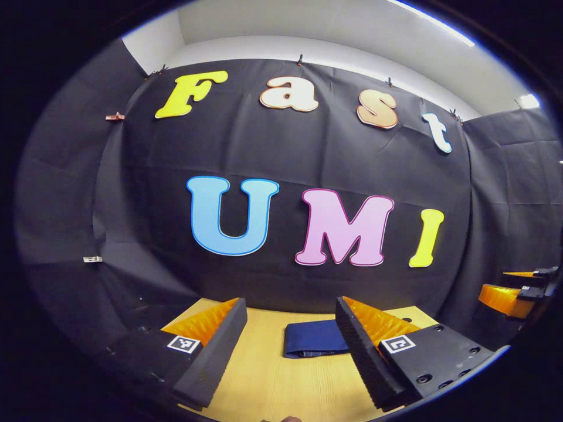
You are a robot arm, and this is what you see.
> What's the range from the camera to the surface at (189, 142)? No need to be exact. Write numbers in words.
Forty-six centimetres
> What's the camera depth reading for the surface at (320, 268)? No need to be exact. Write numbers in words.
Fifty-one centimetres
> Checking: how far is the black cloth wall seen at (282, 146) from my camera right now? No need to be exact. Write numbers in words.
Forty-seven centimetres
